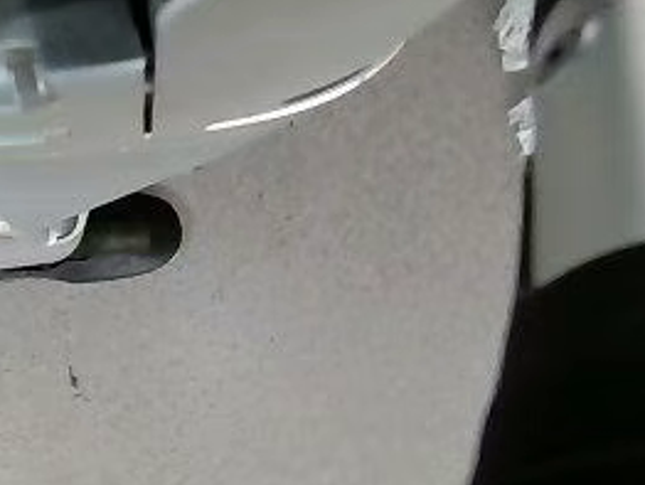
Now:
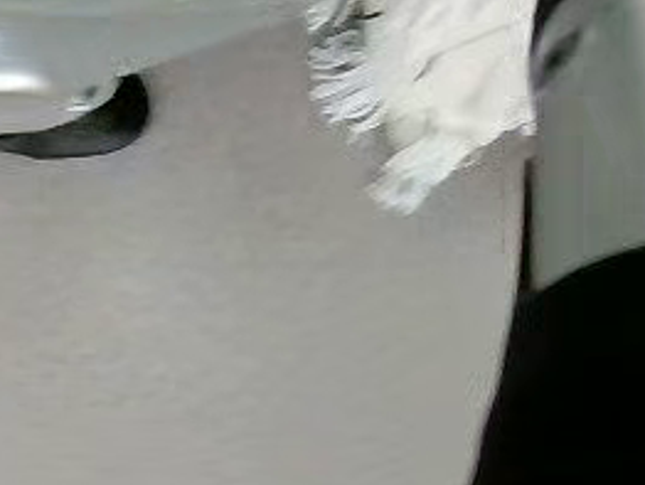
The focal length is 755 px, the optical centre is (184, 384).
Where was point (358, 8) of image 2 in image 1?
hidden
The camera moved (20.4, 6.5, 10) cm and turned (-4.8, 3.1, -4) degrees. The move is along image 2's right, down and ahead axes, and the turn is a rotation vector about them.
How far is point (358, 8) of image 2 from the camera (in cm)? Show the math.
Match in image 1: hidden, so can't triangulate
Depth by eye ≈ 57.5 cm
